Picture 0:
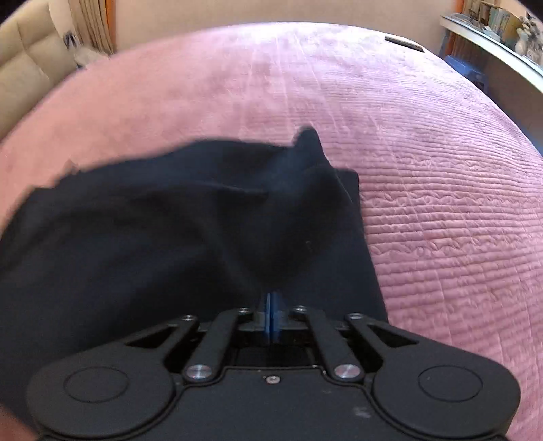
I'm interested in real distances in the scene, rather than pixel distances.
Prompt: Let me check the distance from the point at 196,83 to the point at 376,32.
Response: Roughly 1.074m.

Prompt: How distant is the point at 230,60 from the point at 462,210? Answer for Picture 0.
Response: Best guess: 0.650m.

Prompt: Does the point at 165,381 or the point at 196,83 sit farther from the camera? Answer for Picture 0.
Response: My answer is the point at 196,83.

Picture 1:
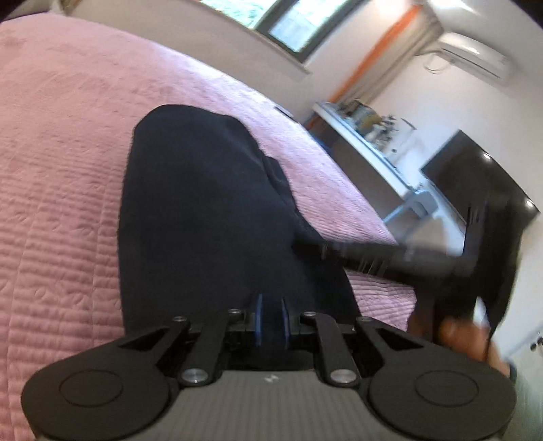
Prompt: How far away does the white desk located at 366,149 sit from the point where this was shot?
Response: That's 1.751m.

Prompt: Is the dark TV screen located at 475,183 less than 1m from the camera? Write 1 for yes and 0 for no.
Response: 0

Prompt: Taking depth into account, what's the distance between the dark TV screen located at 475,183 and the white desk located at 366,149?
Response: Looks like 0.955m.

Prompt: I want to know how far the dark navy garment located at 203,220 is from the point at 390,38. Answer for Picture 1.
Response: Best guess: 2.907m.

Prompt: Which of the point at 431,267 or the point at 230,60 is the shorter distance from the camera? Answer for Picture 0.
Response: Closer: the point at 431,267

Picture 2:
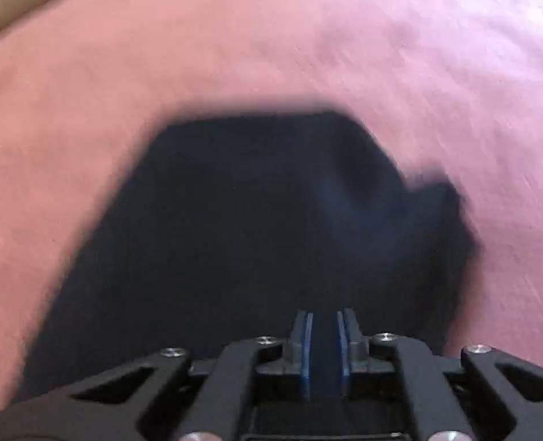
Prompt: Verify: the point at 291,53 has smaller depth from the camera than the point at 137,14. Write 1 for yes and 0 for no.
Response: 1

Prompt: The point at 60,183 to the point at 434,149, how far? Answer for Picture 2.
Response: Somewhere around 0.397m.

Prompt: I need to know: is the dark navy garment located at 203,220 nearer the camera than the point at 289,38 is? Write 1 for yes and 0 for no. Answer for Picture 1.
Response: 1

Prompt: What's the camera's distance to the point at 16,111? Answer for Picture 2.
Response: Somewhere near 0.614m.

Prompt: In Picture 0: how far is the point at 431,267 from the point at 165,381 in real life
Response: About 0.248m apart.

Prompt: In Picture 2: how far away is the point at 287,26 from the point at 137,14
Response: approx 0.423m

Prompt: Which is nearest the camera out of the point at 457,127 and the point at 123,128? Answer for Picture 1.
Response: Going with the point at 123,128.

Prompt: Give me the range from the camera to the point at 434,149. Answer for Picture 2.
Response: Approximately 0.378m.

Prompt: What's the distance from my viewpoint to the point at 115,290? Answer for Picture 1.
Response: The depth is 0.158m.

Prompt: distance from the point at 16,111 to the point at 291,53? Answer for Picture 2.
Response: Around 0.468m, point to point.

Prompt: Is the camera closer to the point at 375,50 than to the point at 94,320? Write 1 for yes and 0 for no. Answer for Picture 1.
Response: 0

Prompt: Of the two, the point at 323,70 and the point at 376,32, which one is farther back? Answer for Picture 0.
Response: the point at 376,32

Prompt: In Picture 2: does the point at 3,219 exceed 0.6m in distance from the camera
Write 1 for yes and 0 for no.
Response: 0

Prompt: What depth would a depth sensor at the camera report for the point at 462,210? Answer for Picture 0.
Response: The depth is 0.258m.

